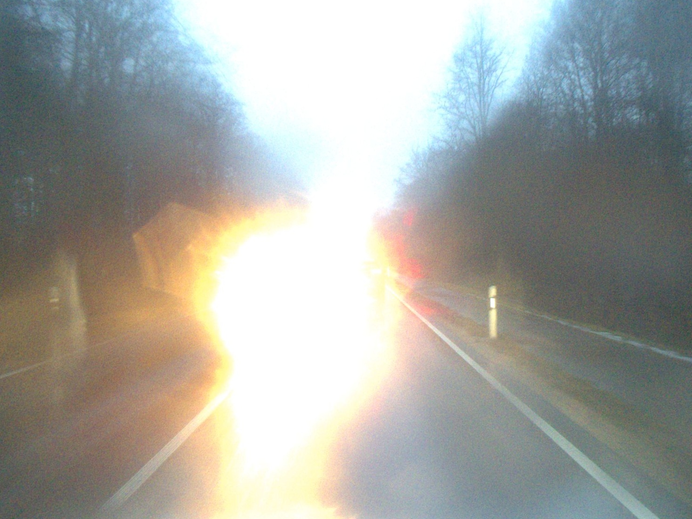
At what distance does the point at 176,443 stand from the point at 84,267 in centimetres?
2797

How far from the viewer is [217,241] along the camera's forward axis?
6123 centimetres

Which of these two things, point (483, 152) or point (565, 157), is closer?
point (565, 157)

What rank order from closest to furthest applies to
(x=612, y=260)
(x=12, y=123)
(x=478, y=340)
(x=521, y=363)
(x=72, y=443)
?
(x=72, y=443), (x=521, y=363), (x=478, y=340), (x=612, y=260), (x=12, y=123)

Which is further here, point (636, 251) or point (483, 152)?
point (483, 152)

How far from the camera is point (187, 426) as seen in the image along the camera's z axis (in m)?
6.90

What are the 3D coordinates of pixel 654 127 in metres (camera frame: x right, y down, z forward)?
(9.62, -3.93, 23.06)

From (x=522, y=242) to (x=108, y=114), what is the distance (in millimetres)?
25495

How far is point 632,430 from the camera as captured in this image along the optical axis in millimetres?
6941

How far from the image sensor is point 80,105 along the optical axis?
107ft

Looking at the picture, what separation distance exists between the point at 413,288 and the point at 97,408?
17.7 m

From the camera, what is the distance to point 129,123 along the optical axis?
3207 centimetres

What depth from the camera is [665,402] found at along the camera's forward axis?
27.6 ft

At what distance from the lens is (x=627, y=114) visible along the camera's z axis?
24.5 metres

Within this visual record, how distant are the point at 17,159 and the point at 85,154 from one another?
280cm

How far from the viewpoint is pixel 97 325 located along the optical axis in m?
19.0

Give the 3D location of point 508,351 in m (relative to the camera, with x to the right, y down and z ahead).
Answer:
(2.81, 1.52, 12.89)

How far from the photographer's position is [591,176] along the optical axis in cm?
2964

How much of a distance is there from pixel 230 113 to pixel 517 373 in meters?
25.0

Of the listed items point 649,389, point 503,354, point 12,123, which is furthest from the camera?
point 12,123

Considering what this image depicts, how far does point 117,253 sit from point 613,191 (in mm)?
28686

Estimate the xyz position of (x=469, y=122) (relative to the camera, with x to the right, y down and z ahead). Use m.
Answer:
(8.93, -9.50, 54.30)

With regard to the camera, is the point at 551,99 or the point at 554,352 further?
the point at 551,99
